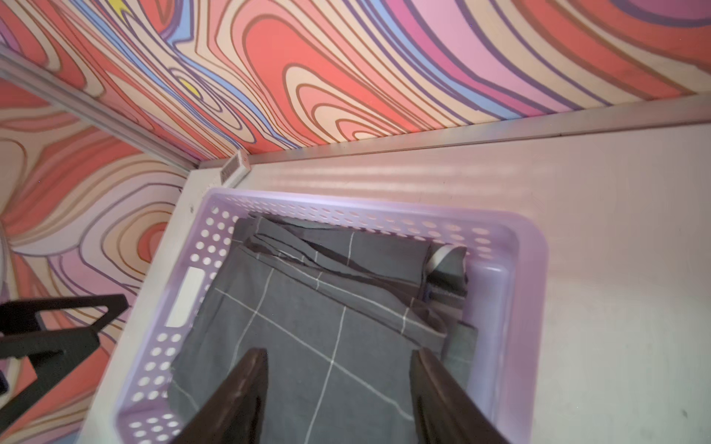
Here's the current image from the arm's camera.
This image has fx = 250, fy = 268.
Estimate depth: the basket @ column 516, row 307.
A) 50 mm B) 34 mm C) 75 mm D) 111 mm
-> D
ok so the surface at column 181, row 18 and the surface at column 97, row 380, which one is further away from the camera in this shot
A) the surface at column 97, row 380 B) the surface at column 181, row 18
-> A
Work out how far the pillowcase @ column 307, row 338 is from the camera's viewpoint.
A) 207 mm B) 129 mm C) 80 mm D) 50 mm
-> A
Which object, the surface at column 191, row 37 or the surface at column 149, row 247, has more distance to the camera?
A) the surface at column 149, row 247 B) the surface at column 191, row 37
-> A
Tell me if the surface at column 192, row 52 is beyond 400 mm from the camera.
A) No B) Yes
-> A
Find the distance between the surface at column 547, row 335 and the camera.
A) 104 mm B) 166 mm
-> B
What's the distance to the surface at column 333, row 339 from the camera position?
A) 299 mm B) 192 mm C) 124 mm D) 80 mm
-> B
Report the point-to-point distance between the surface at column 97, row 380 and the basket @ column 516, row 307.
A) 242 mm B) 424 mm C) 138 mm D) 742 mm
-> D
